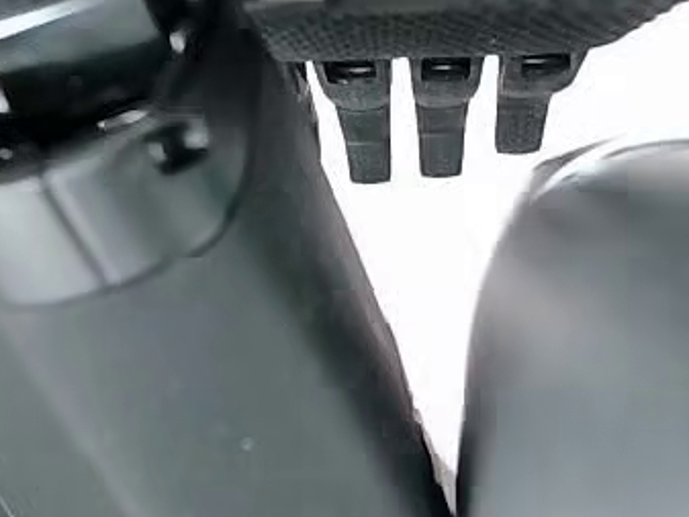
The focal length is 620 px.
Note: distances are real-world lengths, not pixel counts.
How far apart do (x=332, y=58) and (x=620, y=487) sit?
6.4cm

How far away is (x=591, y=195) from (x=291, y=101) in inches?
1.73

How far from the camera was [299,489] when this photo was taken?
0.071 m

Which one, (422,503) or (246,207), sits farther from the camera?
(422,503)

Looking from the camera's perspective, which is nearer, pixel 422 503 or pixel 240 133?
pixel 240 133

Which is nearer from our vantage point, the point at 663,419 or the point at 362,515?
the point at 663,419

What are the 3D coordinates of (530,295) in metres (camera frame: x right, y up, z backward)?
(0.023, -0.004, -0.076)

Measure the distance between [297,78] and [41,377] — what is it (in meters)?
0.074

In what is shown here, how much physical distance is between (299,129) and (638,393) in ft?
0.142

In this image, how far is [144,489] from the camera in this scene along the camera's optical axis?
6.9cm

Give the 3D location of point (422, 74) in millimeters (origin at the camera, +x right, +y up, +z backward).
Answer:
(17, 42, -136)

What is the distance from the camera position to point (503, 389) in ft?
0.239

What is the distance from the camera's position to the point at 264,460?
0.225ft

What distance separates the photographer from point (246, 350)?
0.062m

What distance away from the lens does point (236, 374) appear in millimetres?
63

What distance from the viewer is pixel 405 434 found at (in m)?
0.078

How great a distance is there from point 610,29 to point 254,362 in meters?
0.060

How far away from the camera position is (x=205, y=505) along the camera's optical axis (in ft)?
0.230

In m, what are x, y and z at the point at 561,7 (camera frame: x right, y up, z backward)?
(0.024, 0.028, -0.066)

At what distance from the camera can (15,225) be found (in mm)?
52

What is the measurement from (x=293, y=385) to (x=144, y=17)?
38 millimetres
